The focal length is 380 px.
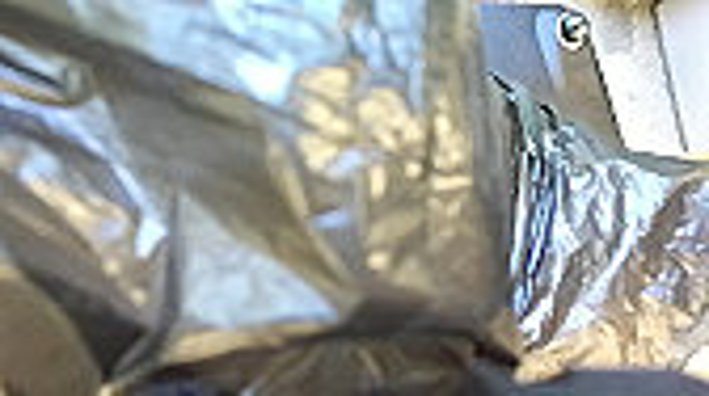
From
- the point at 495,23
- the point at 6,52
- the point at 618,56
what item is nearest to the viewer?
the point at 6,52

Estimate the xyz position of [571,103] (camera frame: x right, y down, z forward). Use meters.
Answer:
(0.316, -0.139, 0.556)

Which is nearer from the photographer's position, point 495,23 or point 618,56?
point 495,23

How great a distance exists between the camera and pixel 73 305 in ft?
0.314

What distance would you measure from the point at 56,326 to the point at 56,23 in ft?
0.252

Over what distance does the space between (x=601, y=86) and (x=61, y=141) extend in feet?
2.214

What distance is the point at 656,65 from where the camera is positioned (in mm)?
852

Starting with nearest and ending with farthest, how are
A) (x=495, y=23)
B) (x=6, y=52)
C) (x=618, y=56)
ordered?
(x=6, y=52)
(x=495, y=23)
(x=618, y=56)

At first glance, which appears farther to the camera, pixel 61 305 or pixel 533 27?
pixel 533 27

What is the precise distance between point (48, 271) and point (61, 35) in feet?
0.193

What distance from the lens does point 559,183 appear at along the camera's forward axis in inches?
5.42

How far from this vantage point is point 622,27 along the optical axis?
90.0cm

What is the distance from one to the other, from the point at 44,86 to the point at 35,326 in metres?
0.062

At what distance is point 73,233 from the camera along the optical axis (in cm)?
9.5

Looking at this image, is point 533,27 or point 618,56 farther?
point 618,56

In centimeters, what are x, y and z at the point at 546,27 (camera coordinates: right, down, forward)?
(28.4, -25.3, 56.5)

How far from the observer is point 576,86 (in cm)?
56.7

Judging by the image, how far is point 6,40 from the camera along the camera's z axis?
3.66 inches

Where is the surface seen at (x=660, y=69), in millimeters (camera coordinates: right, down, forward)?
(693, -293, 865)

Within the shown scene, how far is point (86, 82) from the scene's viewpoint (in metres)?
0.098

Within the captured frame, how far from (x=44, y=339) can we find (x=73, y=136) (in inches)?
2.13

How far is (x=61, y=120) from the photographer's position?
0.097 meters
